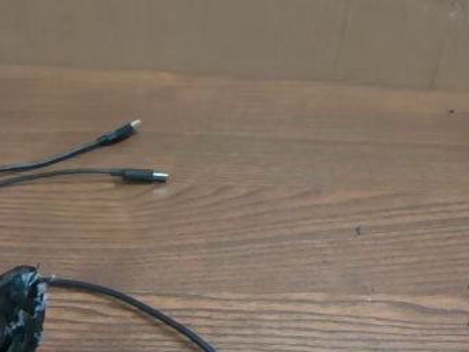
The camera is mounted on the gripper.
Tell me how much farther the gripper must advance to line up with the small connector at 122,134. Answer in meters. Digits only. 0.337
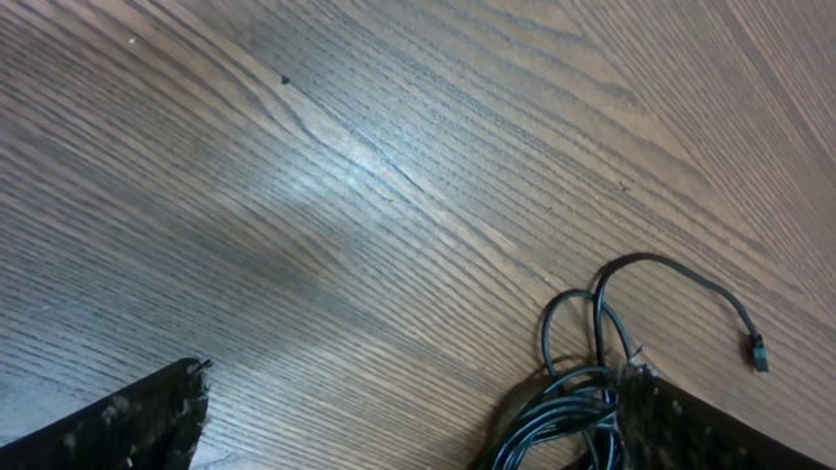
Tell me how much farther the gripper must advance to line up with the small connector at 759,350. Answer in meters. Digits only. 0.193
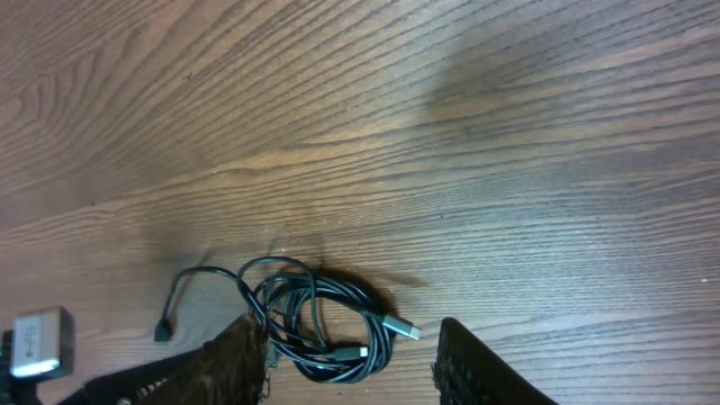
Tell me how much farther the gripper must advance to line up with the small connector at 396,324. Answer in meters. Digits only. 0.155
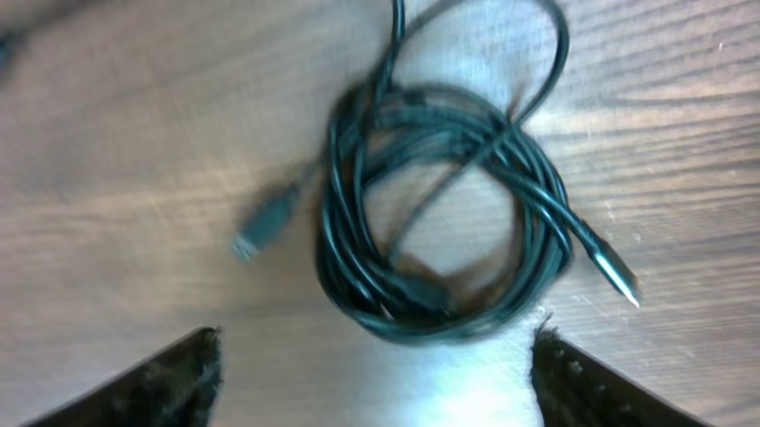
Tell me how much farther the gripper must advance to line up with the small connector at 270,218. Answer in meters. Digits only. 0.098
